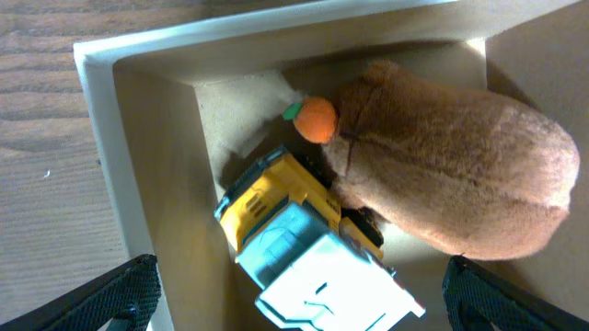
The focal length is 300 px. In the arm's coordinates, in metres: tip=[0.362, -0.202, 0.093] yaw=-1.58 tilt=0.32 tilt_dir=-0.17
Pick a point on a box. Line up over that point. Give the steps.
Box: at (199, 120)
Going straight down, the gripper lands at: (290, 240)
Offset right in the picture ≈ -0.052 m
Offset up in the picture ≈ 0.049 m
Picture right, in the arm's axes = (cos(yaw), sin(yaw)) = (cos(-1.58), sin(-1.58)) = (-0.009, -1.000)
Picture up, in the arm's axes = (-sin(yaw), cos(yaw)) = (1.000, -0.009)
Move = offset right × picture right + offset up × picture up = -0.052 × (-0.009, -1.000) + 0.049 × (1.000, -0.009) = (0.049, 0.052) m
New position = tip + move = (0.362, -0.202) + (0.049, 0.052) = (0.411, -0.150) m
Length of the move = √(0.049² + 0.052²) = 0.071 m
Lined up already (within 0.02 m)? 0.071 ≥ 0.02, so no
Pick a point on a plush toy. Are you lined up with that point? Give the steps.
Plush toy: at (448, 157)
Going straight down, the gripper lands at: (290, 240)
Offset right in the picture ≈ 0.058 m
Offset up in the picture ≈ 0.035 m
Picture right, in the arm's axes = (cos(yaw), sin(yaw)) = (cos(-1.58), sin(-1.58)) = (-0.009, -1.000)
Picture up, in the arm's axes = (-sin(yaw), cos(yaw)) = (1.000, -0.009)
Move = offset right × picture right + offset up × picture up = 0.058 × (-0.009, -1.000) + 0.035 × (1.000, -0.009) = (0.034, -0.058) m
New position = tip + move = (0.362, -0.202) + (0.034, -0.058) = (0.396, -0.260) m
Length of the move = √(0.034² + (-0.058)²) = 0.067 m
Lined up (within 0.02 m)? 0.067 ≥ 0.02, so no
